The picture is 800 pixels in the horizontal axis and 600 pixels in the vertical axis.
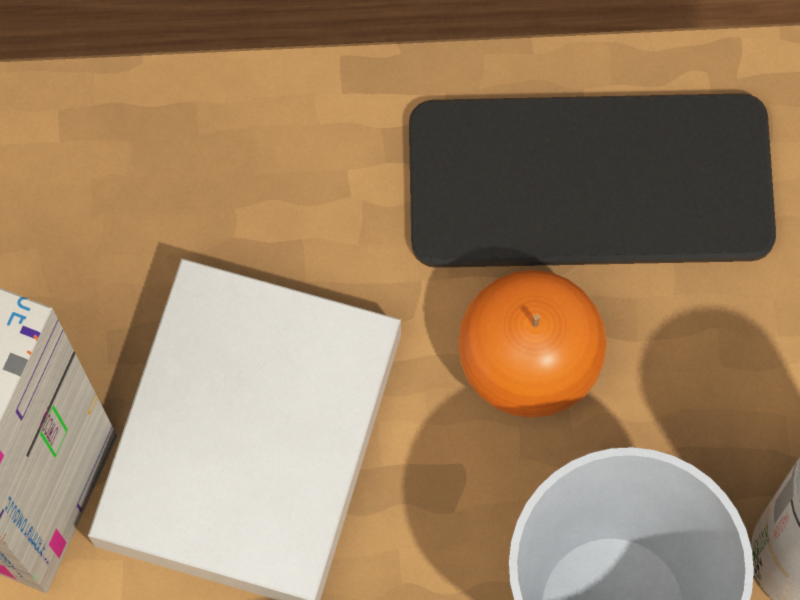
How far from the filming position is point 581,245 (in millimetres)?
1007

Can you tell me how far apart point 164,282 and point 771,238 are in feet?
0.849

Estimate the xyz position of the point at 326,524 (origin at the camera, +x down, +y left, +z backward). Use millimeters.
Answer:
(90, 30, -956)

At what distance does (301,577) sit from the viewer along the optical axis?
950mm

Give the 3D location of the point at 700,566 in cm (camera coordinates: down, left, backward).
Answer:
(10.5, -11.8, -93.6)

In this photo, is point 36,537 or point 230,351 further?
point 230,351

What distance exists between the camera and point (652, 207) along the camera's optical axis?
3.320ft

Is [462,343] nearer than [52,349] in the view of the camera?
No

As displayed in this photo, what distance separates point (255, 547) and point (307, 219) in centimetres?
15.1

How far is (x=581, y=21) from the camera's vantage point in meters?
1.920

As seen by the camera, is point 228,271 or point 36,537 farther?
point 228,271

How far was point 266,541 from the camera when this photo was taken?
0.954 meters

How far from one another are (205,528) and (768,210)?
0.900 feet

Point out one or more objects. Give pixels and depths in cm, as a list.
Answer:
- phone (591, 180): 101.6 cm

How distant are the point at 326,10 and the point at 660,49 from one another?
90.8 centimetres

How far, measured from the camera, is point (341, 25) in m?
1.921

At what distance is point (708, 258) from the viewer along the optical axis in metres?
1.007

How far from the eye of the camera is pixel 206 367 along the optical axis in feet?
3.202
